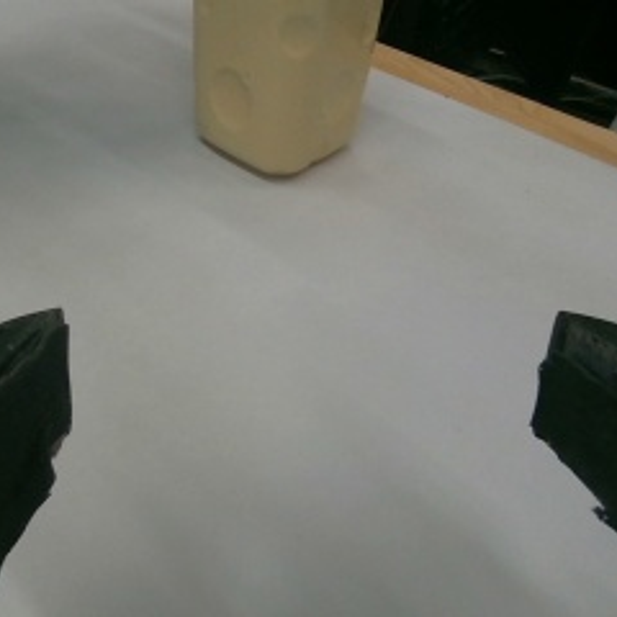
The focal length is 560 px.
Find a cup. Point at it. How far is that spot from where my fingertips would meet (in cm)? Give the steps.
Where the fingertips would meet: pixel (290, 340), depth ≈ 11.2 cm
Cup: pixel (284, 78), depth ≈ 27.9 cm
Forward = object depth − fingertip depth = 27.9 − 11.2 = 16.7 cm
Right of the fingertips ≈ 1.0 cm
Down from the fingertips ≈ -12.1 cm
Straight-line distance = √(forward² + right² + down²) = √(16.7² + 1.0² + (-12.1)²) = 20.6 cm
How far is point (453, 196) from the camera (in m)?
0.326
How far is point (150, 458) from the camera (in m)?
0.201
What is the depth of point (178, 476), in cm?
19.7
